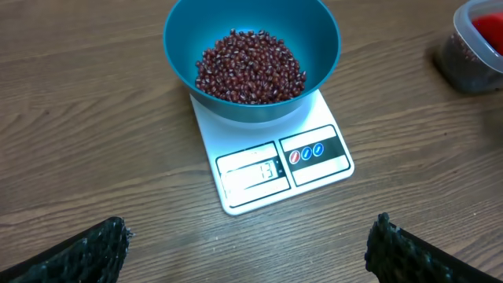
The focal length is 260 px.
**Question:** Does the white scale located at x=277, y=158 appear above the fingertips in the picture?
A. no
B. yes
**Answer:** B

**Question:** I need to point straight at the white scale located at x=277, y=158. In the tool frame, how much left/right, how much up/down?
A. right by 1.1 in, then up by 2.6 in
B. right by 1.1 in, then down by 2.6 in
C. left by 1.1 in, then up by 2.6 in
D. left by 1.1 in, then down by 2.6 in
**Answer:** B

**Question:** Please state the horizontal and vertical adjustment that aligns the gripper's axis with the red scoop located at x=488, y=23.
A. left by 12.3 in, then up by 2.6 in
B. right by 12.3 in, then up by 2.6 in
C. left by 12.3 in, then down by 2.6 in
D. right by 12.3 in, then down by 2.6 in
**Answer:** B

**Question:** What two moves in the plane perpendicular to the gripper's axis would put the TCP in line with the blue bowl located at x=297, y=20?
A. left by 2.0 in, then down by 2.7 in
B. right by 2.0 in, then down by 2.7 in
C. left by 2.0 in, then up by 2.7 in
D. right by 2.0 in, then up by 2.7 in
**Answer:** D

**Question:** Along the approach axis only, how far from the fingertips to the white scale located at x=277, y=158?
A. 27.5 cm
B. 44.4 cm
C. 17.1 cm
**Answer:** C

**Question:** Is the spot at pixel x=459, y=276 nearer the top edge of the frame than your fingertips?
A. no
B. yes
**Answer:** A

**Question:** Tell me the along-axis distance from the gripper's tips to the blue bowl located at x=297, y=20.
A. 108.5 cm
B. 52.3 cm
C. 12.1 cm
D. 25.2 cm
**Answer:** D

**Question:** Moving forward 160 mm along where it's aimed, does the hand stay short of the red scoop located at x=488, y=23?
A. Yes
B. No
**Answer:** A

